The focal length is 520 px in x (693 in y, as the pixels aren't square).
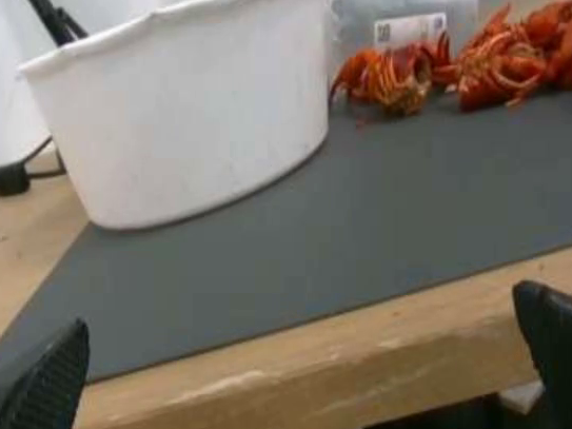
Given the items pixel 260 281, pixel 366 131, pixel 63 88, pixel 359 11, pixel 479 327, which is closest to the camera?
pixel 479 327

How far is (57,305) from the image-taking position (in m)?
0.274

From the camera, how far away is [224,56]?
0.295 m

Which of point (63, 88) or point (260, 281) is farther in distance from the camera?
point (63, 88)

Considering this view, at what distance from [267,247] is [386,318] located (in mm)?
92

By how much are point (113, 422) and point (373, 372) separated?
9.5 cm

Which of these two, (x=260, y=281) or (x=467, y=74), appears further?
(x=467, y=74)

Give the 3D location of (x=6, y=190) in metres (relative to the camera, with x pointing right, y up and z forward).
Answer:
(-0.331, 0.022, 0.590)

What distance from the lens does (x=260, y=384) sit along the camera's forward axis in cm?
17.8

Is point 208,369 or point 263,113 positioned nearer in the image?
point 208,369

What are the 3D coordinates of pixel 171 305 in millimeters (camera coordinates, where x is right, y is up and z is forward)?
(-54, -32, 238)

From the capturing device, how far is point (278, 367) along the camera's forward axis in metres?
0.180

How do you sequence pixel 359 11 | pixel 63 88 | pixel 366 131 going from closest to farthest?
pixel 63 88 < pixel 366 131 < pixel 359 11

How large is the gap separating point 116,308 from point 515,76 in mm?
263

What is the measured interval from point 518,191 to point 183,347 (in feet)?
0.521

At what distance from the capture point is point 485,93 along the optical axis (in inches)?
13.39

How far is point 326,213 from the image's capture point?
28.0 cm

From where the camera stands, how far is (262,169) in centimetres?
33.2

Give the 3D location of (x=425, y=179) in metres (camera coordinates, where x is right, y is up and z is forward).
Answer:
(0.074, 0.013, 0.281)

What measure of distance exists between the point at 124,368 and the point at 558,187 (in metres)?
0.196

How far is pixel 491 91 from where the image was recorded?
1.108ft

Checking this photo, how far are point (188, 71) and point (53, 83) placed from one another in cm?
8.3

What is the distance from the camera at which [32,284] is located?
1.042 feet
